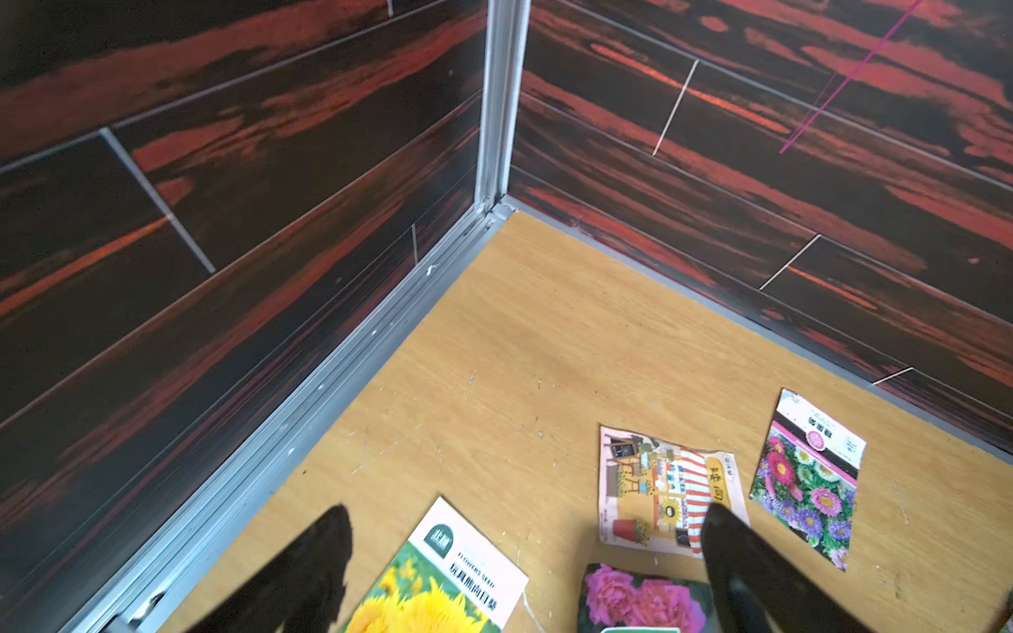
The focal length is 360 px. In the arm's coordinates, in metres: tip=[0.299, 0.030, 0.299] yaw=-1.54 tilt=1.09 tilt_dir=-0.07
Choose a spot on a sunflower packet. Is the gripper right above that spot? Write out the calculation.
Sunflower packet: at (439, 580)
Spot straight below the gripper: (460, 569)
Offset right in the image ≈ -0.018 m
Offset up in the image ≈ -0.007 m
Image right, in the arm's axes = (cos(yaw), sin(yaw)) = (cos(-1.54), sin(-1.54)) = (0.031, -1.000)
Image up, in the arm's axes = (-sin(yaw), cos(yaw)) = (1.000, 0.031)
Move = offset right * image right + offset up * image up = -0.018 * (0.031, -1.000) + (-0.007) * (1.000, 0.031) = (-0.008, 0.018) m
New position = tip + move = (0.299, 0.030) + (-0.008, 0.018) = (0.291, 0.048) m
Length of the move = sqrt((-0.008)^2 + 0.018^2) = 0.01970 m
Lined up (within 0.02 m)? 0.01970 < 0.02, so yes
